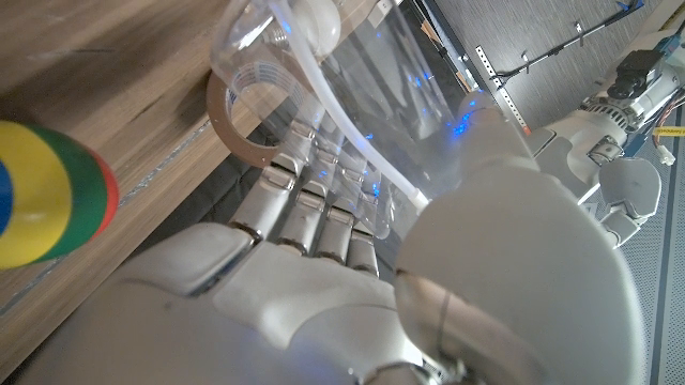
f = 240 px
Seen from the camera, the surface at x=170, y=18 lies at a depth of 0.145 m.
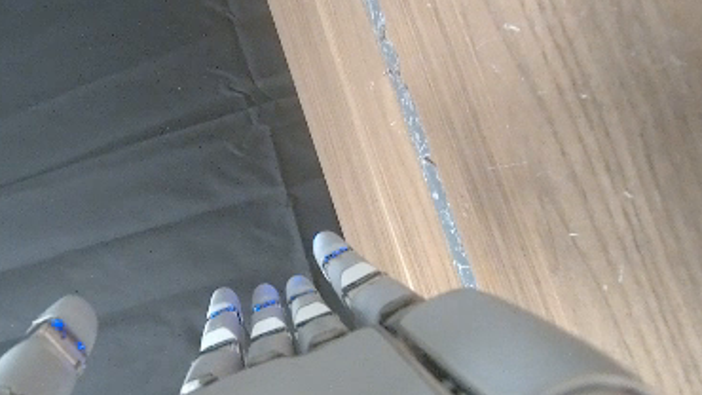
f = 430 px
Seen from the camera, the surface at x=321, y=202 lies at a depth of 0.569 m.
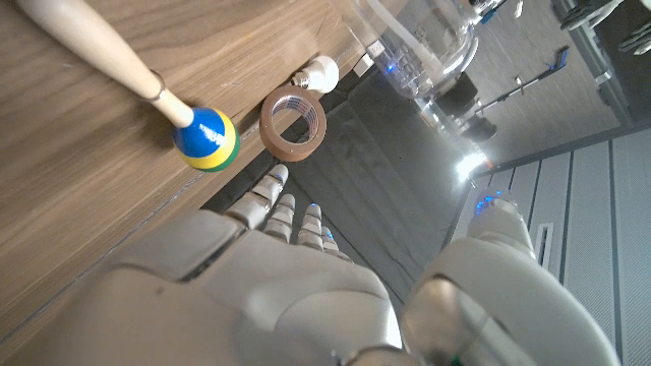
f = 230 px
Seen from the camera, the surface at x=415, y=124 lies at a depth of 1.157 m.
